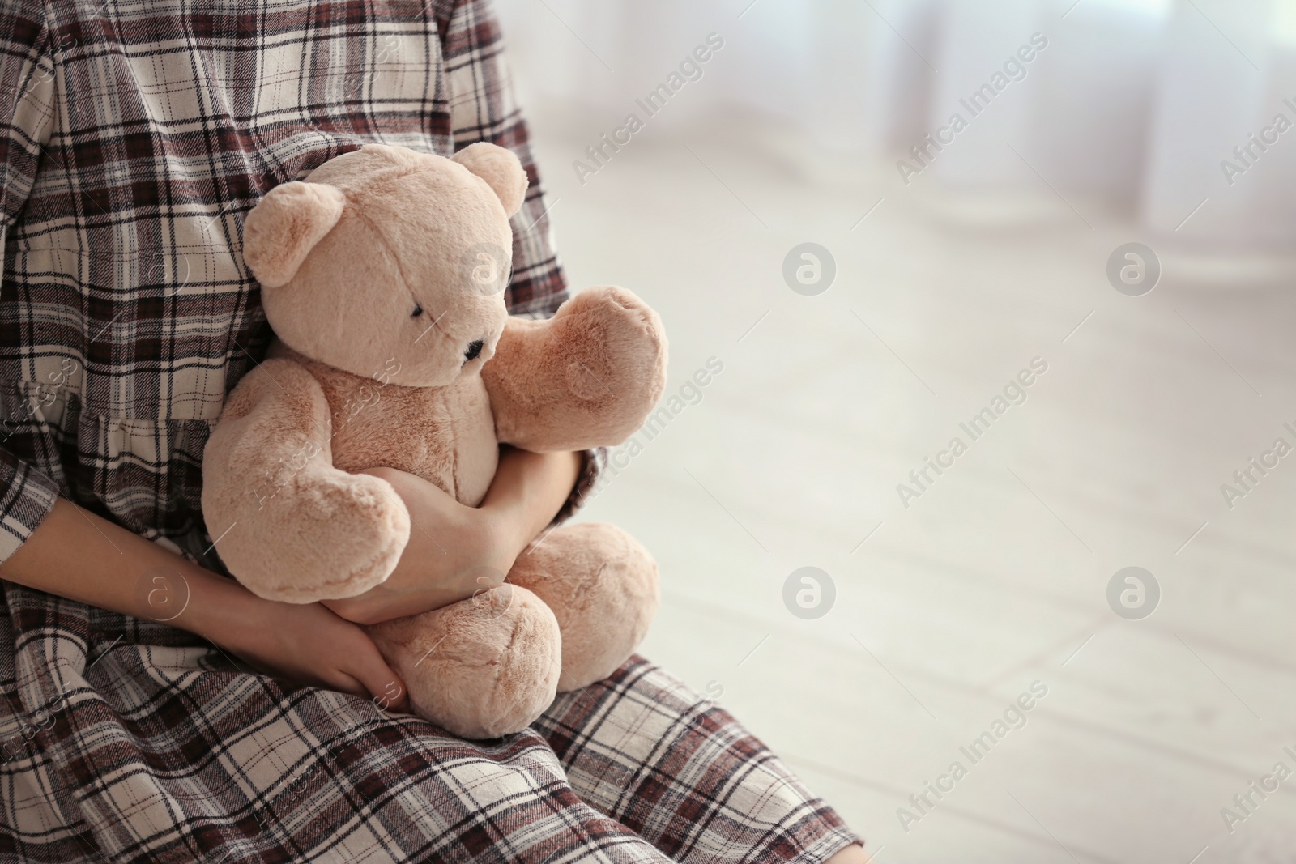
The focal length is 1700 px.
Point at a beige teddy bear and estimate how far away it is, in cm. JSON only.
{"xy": [436, 419], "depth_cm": 93.6}
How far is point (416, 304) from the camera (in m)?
0.886
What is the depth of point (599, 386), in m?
0.945
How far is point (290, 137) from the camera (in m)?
0.956
